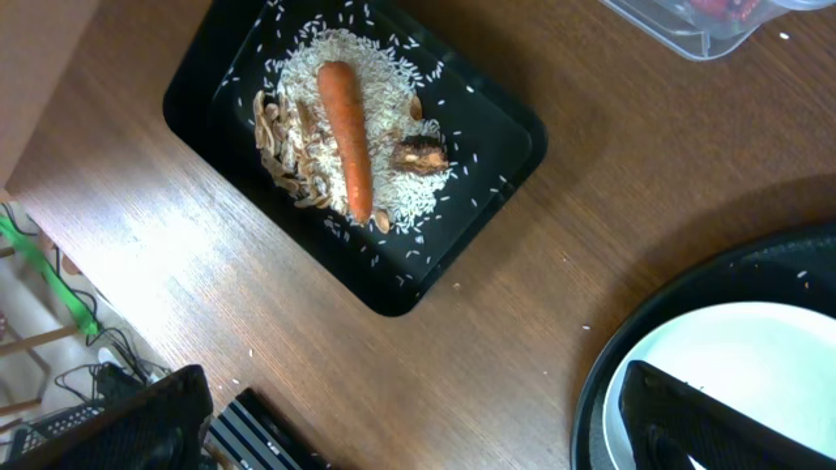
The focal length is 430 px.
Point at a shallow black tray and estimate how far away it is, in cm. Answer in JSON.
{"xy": [222, 73], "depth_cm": 37.0}
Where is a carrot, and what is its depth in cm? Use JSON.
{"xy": [337, 82], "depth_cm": 31.8}
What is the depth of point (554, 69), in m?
0.309
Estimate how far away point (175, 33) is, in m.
0.380
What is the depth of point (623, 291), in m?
0.322
